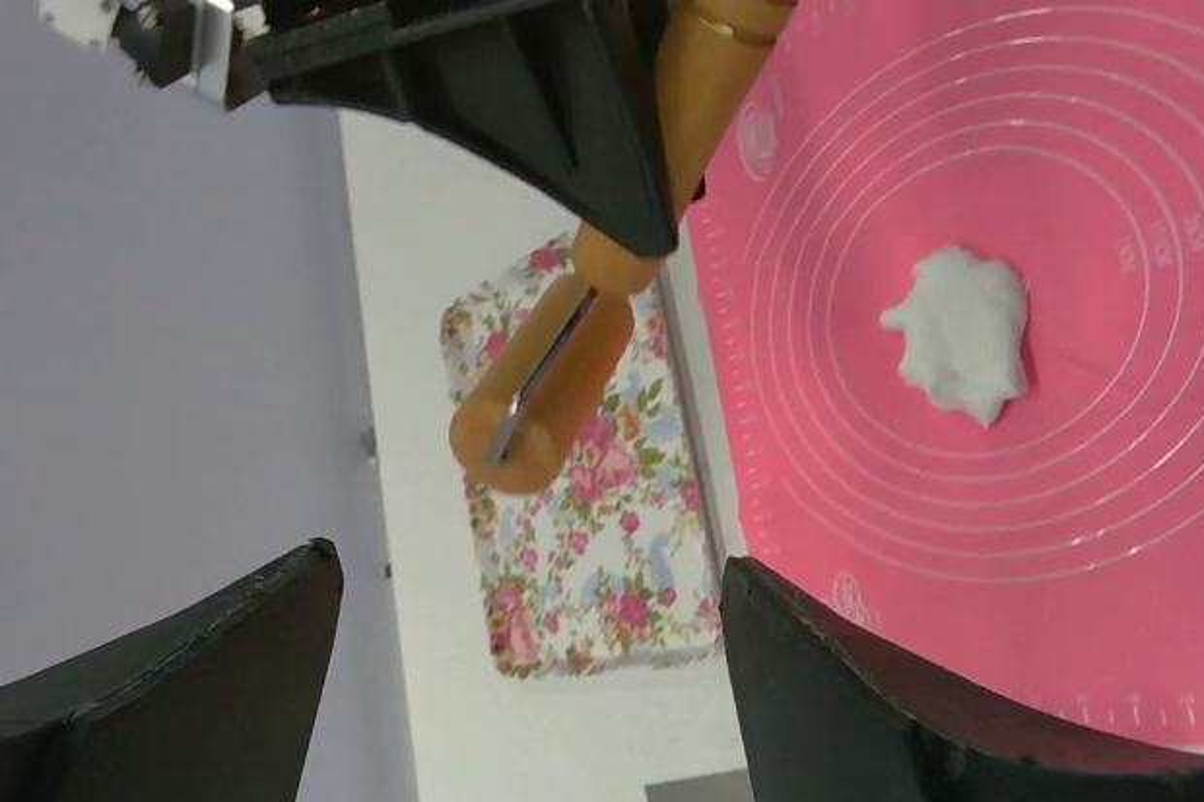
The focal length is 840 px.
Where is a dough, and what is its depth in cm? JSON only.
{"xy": [962, 311], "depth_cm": 38.3}
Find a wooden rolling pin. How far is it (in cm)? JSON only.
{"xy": [585, 331], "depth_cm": 26.3}
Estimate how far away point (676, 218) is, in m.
0.239
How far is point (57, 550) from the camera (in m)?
0.605
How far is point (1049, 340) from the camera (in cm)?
37.5
